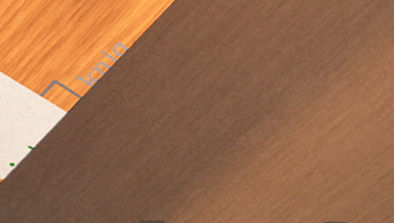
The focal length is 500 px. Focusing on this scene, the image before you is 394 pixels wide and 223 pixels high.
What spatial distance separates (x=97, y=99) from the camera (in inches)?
51.64

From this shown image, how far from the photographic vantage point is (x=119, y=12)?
437mm

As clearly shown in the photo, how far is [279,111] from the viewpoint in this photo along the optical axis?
139.9 centimetres

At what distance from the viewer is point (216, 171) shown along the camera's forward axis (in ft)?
4.905

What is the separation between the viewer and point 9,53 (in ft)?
1.471

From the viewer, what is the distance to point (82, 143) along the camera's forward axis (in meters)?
1.383

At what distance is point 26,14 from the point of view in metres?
0.431

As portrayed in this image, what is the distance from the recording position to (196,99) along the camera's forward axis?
1345 millimetres

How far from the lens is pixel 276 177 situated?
60.60 inches
